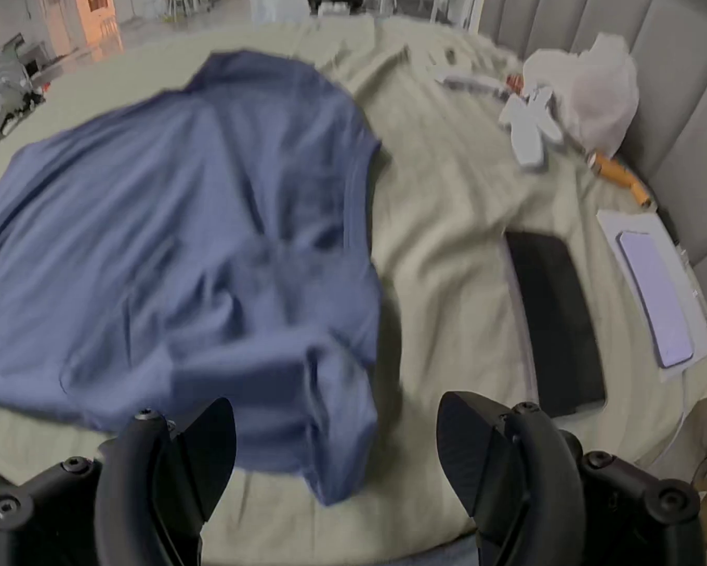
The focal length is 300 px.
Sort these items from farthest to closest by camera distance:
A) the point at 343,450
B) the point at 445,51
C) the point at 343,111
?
the point at 445,51 > the point at 343,111 > the point at 343,450

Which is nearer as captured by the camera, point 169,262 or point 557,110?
point 169,262

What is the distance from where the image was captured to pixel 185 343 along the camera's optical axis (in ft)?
0.567

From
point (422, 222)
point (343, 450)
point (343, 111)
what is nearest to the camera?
point (343, 450)

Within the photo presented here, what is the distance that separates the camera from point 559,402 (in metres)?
0.165

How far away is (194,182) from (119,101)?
369 millimetres

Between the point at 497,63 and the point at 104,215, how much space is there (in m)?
0.777

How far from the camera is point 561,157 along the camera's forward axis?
32.5 cm

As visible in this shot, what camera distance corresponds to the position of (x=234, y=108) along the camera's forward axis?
1.045 ft

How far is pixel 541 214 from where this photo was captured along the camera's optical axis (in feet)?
0.856

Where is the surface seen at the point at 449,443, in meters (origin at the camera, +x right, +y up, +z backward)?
(0.042, -0.070, -0.113)

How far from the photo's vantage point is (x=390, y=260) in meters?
0.222

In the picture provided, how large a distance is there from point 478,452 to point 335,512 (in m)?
0.102

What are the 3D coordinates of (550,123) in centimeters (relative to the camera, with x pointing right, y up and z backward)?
(29.6, 23.0, -33.4)

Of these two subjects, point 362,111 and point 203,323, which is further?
point 362,111

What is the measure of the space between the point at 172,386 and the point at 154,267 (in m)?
0.095

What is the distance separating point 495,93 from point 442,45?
0.260 meters

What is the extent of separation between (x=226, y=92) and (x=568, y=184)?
471 mm

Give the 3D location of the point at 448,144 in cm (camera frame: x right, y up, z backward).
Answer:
(11.1, 15.8, -30.7)

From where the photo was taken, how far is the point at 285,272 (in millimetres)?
208

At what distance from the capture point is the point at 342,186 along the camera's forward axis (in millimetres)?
256

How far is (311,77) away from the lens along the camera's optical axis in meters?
0.354
